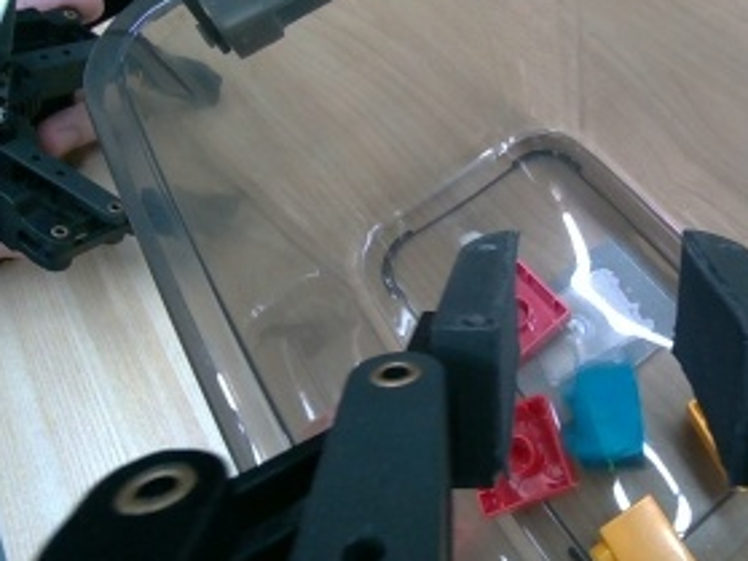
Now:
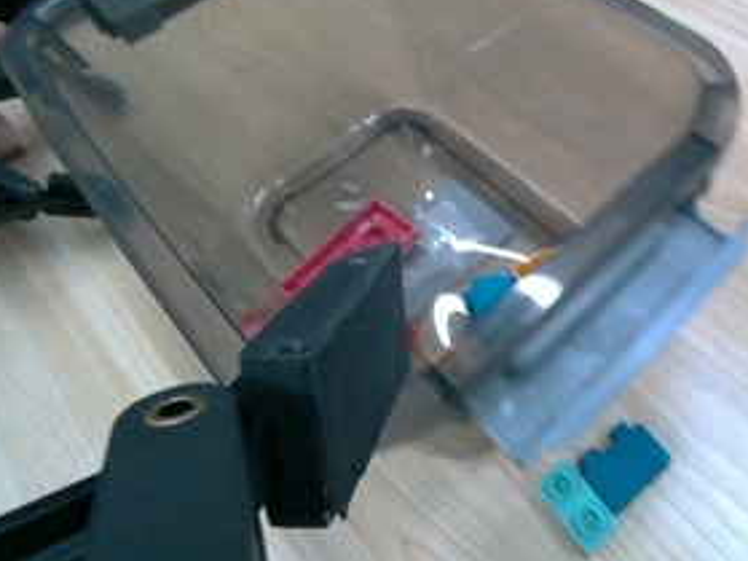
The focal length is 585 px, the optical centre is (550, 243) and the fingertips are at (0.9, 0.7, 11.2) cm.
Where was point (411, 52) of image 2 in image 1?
[567, 62]
